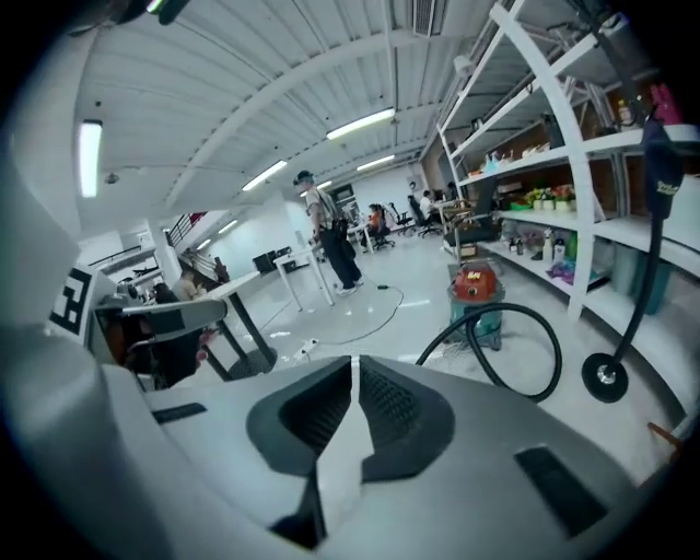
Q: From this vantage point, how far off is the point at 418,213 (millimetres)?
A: It's about 3982 mm away.
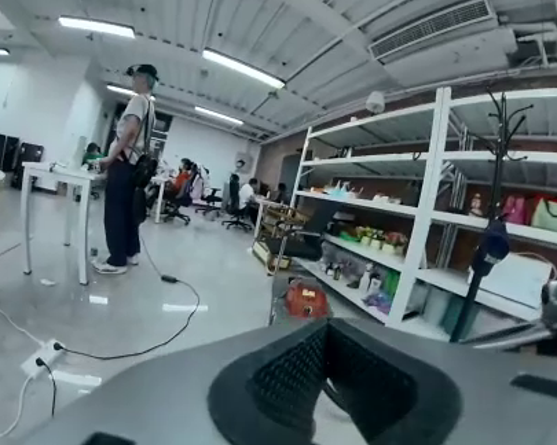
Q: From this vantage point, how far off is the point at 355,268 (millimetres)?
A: It's about 2360 mm away.
